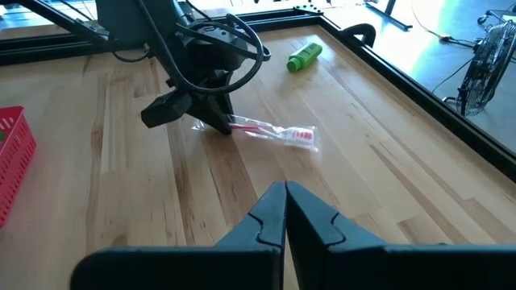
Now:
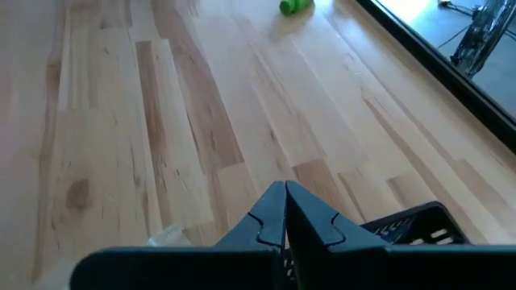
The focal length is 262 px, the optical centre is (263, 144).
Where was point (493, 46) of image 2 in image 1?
[499, 75]
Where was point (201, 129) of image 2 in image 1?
[223, 182]
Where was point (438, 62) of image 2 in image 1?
[437, 105]
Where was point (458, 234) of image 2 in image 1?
hidden
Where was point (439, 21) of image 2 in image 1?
[443, 55]
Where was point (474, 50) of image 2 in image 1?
[481, 80]
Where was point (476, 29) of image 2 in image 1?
[479, 61]
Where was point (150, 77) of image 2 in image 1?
[177, 138]
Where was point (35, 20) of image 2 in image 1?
[82, 95]
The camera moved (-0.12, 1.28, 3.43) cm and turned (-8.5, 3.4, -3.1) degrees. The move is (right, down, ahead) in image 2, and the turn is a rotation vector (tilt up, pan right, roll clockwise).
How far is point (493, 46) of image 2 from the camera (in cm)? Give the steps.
Match in image 1: (499, 75)
Lens distortion: small
Corrected for the turn = (499, 75) rotated by (8.5, -3.4, 3.1) degrees = (487, 49)
Parallax in x = 487 - 493 = -6 px, too small to triangulate
Estimated depth ≈ 154.0 cm
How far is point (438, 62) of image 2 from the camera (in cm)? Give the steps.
Match in image 1: (437, 105)
Lens distortion: small
Corrected for the turn = (437, 105) rotated by (8.5, -3.4, 3.1) degrees = (423, 75)
Parallax in x = 423 - 438 = -15 px
Pixels from centre = 423 - 263 = 160 px
Depth = (focal length · move right - pixels from centre · move ahead) / parallax = (262 · (-0.12) - 160 · 3.43) / (-15) = (-31.44 - 548.8) / (-15) = -580.24 / (-15) = 38.7 cm
